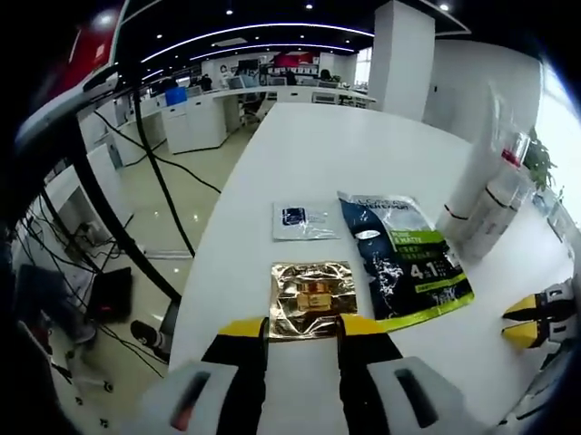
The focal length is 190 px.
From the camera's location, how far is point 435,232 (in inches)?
7.17

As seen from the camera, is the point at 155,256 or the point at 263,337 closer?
the point at 263,337

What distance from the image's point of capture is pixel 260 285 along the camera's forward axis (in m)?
0.14

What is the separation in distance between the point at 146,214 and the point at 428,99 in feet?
14.21

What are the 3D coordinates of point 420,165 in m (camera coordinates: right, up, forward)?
(0.247, 0.130, 0.318)

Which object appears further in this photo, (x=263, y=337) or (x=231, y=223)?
(x=231, y=223)

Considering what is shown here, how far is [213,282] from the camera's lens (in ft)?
0.45

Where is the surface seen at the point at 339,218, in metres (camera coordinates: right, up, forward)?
(0.040, 0.010, 0.192)

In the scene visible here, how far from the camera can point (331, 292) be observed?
135 mm

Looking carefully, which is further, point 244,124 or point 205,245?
point 244,124

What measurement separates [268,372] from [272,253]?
9.6cm

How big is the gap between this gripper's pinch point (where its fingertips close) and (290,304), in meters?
0.006

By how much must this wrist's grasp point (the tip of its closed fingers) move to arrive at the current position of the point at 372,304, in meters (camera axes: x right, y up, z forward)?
(0.057, -0.005, 0.003)

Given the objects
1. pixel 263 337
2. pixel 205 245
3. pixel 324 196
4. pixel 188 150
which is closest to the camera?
pixel 263 337

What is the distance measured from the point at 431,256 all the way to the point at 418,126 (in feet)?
2.89

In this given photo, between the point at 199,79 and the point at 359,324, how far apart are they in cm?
514.3

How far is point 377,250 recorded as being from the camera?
0.16m

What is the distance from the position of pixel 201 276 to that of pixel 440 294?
0.21m

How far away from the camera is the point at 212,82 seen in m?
3.09

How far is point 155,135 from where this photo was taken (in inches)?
84.84

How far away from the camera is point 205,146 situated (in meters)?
2.09

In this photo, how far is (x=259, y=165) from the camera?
10.59 inches

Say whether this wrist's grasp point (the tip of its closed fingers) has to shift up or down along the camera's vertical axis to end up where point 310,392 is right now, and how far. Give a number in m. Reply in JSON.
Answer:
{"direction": "down", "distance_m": 0.045}

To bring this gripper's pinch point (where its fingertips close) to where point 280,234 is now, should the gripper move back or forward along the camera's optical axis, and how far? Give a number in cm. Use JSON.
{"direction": "forward", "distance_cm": 5.0}

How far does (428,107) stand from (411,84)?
1035 millimetres

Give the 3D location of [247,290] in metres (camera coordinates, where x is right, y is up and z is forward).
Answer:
(-0.039, -0.046, 0.134)

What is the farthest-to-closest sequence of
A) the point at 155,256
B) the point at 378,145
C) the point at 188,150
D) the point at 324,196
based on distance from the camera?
the point at 188,150, the point at 155,256, the point at 378,145, the point at 324,196
